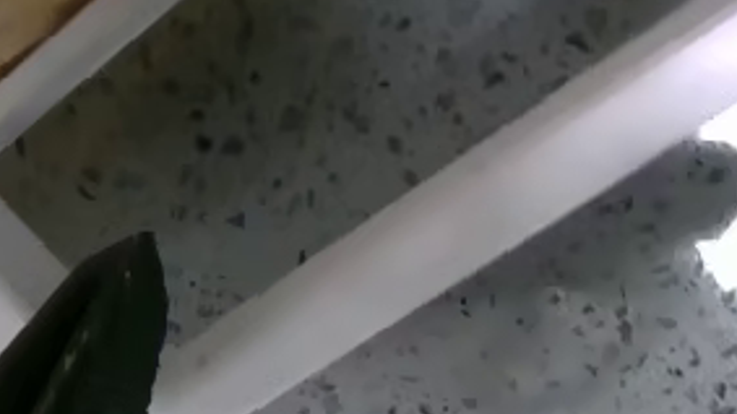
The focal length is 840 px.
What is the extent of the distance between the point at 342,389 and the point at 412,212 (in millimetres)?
53

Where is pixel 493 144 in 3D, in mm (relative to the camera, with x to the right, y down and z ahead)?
(18, -9, 120)

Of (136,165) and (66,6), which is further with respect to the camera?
(136,165)

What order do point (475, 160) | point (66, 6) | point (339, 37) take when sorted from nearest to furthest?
point (66, 6) < point (475, 160) < point (339, 37)

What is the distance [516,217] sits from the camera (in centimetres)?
11.6

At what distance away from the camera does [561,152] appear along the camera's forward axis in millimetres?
113

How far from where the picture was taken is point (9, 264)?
12.6 cm

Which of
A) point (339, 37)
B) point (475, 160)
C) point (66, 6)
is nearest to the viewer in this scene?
point (66, 6)

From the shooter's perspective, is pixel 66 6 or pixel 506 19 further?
pixel 506 19

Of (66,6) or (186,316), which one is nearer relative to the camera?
(66,6)

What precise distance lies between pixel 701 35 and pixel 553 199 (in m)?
0.028

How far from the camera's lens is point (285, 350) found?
0.405 ft

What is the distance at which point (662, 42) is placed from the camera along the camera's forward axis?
11.0cm

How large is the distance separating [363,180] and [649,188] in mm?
49

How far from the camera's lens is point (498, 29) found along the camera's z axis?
0.137 metres

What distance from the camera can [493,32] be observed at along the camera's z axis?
0.451 ft

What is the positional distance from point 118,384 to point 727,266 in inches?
4.13

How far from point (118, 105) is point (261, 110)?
0.081ft

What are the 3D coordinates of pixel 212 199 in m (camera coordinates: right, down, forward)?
(-0.027, -0.001, 0.151)

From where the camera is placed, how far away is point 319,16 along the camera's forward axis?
0.459ft

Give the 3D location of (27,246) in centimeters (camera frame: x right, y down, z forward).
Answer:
(-5.2, 0.6, 13.1)

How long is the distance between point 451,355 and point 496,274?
0.018 m

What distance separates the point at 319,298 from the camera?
0.122 meters
